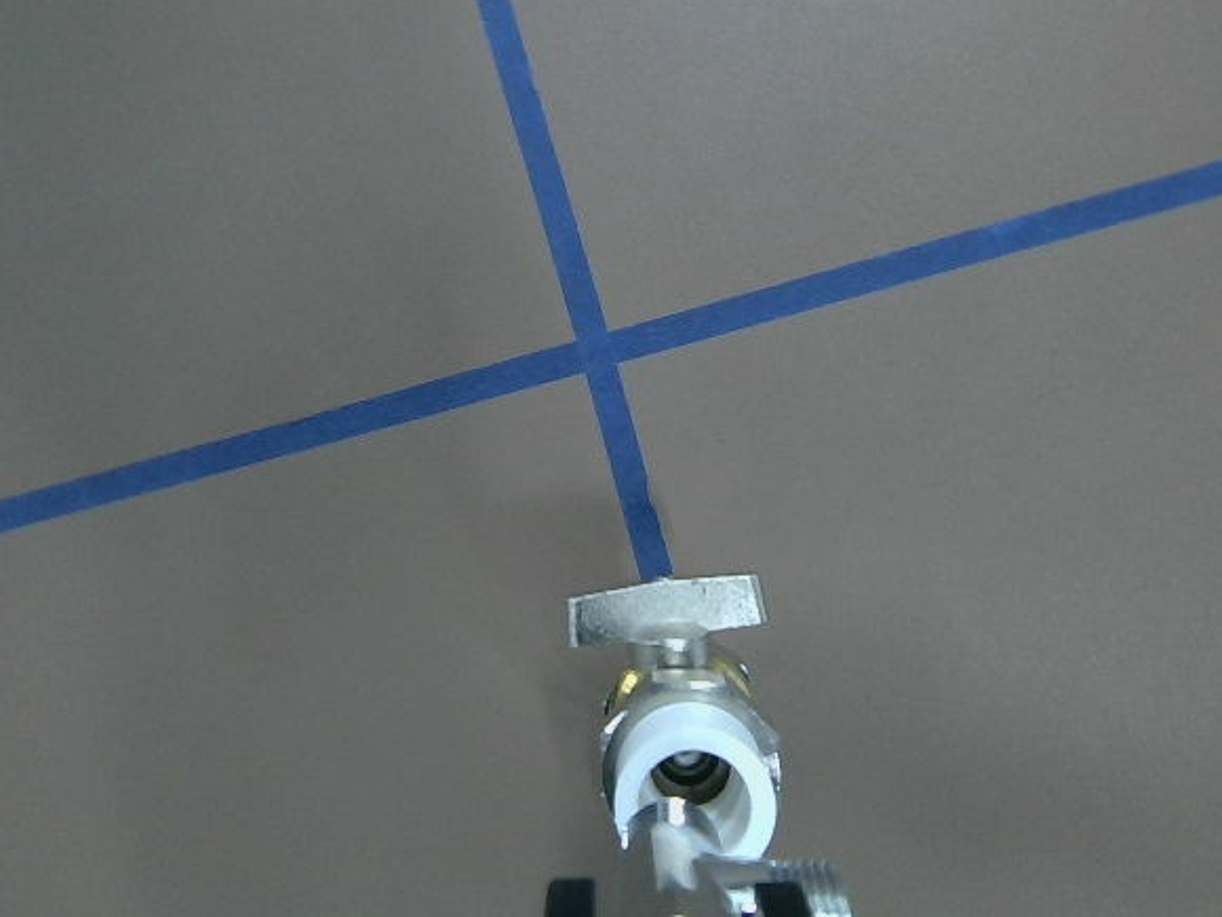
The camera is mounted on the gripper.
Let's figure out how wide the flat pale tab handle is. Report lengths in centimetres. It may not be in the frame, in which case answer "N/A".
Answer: That'd be about 1.2 cm.
